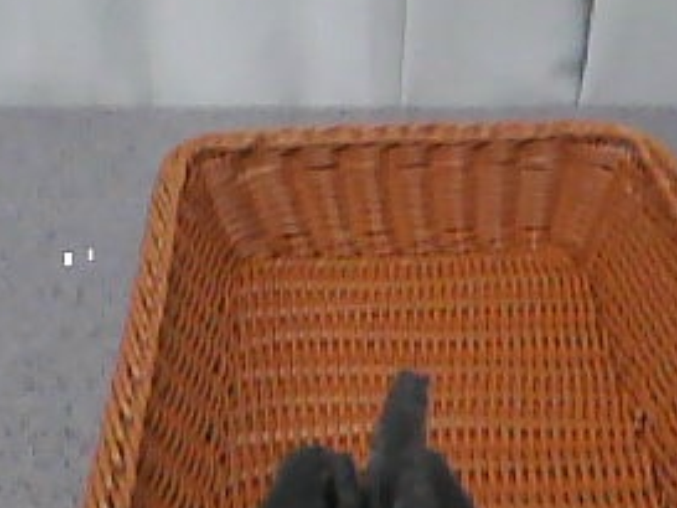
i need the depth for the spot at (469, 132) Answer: The distance from the camera to the spot at (469, 132) comes out to 599 mm.
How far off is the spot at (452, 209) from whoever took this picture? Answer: Looking through the camera, the spot at (452, 209) is about 607 mm away.
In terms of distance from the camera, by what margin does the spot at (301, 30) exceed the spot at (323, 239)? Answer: The spot at (301, 30) is farther from the camera than the spot at (323, 239) by 139 mm.
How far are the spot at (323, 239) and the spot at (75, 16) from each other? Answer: The spot at (75, 16) lies at a distance from the spot at (323, 239) of about 244 mm.
